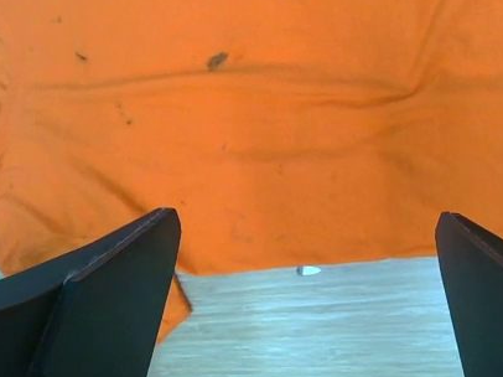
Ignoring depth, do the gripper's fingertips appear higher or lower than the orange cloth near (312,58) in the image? lower
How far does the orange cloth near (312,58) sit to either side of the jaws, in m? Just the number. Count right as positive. 0.002
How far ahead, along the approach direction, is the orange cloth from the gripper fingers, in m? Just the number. 0.207
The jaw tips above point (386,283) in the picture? yes
